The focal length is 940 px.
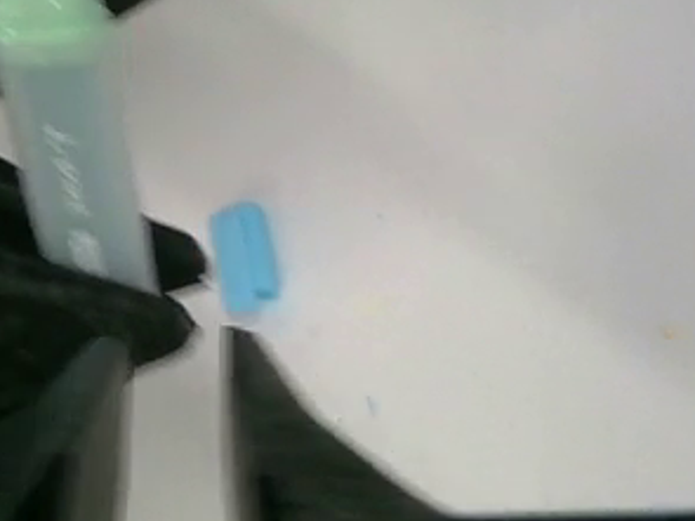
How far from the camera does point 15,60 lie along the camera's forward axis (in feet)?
0.542

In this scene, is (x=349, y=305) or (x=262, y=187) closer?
(x=349, y=305)

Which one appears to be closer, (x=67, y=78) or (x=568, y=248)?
(x=67, y=78)

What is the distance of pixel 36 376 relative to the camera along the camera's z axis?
20.5 centimetres

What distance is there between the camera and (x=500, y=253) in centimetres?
33.0

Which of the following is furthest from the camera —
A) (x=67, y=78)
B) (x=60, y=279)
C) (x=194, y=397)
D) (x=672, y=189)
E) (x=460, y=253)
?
(x=194, y=397)

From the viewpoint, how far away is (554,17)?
341 mm

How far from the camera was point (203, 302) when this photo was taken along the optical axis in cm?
37.7

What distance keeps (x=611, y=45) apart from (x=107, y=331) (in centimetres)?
21.1

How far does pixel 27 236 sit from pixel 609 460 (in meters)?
0.192

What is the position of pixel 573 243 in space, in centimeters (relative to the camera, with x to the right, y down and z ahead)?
(7.3, -0.6, 32.0)

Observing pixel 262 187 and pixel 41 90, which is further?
pixel 262 187

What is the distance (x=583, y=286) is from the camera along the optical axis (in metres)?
0.315

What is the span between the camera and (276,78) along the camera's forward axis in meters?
0.389

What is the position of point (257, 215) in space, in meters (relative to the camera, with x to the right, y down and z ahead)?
(-0.036, -0.018, 0.367)

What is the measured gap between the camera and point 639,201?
0.314m

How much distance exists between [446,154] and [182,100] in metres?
0.130

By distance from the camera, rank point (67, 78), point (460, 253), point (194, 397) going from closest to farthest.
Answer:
point (67, 78), point (460, 253), point (194, 397)

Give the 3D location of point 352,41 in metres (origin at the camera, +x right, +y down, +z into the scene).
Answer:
(0.001, -0.088, 0.377)

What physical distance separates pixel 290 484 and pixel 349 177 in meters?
0.281

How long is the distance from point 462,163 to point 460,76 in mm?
34

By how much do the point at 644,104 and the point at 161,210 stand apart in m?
0.197

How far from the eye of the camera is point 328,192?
0.365 meters
